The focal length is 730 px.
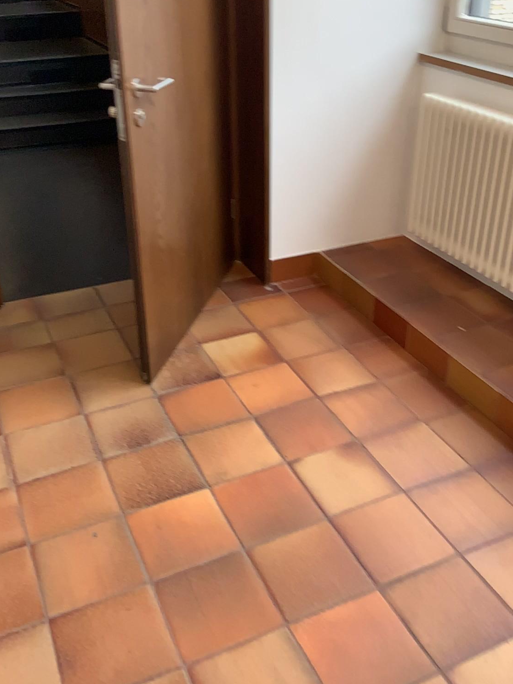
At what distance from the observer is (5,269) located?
3164 mm

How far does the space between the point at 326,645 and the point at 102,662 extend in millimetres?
497

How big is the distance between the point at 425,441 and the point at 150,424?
88 cm

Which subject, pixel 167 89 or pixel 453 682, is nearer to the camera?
pixel 453 682

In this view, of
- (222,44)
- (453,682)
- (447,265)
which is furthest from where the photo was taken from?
(447,265)

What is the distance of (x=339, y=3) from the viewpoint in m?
2.79

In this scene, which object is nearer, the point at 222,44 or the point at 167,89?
the point at 167,89

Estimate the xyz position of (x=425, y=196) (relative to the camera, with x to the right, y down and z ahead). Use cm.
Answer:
(72, -62, 307)

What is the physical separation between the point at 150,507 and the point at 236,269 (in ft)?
4.82

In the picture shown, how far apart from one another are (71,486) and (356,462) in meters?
0.84

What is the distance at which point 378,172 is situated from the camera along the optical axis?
3.24m

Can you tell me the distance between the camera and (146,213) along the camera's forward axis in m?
2.37

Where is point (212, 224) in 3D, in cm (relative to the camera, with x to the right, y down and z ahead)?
(-19, -50, 309)

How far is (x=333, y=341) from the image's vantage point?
2.85m

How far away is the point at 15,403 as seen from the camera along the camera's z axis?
2497mm

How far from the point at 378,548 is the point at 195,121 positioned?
1.68 metres

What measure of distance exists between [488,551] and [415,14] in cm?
216

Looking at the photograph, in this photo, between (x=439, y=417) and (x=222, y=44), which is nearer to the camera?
(x=439, y=417)

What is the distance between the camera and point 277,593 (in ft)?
5.97

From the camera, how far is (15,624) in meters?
1.74

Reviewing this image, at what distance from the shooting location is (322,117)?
9.81 ft

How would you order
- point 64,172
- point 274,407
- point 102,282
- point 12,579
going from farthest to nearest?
point 64,172 > point 102,282 > point 274,407 > point 12,579

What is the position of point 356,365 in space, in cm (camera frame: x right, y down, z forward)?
(37, 9, 271)
